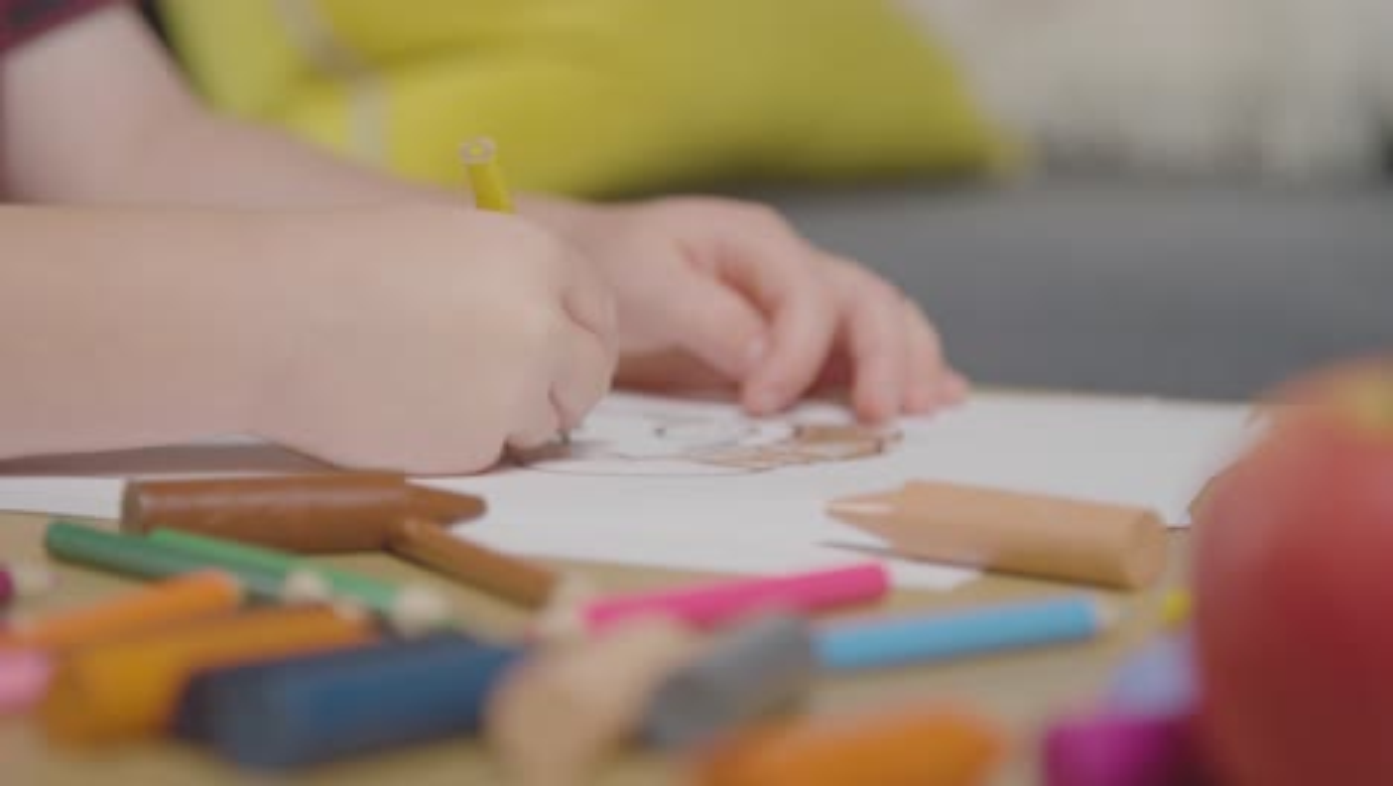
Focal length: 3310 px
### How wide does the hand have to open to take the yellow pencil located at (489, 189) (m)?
0.009 metres.

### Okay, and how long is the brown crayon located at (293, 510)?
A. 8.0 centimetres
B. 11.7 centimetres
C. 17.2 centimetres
A

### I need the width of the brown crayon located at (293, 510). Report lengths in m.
0.016 metres.

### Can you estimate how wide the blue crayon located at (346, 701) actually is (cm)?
1.8 centimetres.

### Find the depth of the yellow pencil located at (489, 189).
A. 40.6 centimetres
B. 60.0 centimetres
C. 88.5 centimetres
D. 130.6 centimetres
C

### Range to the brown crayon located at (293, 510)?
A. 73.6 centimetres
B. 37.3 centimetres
A

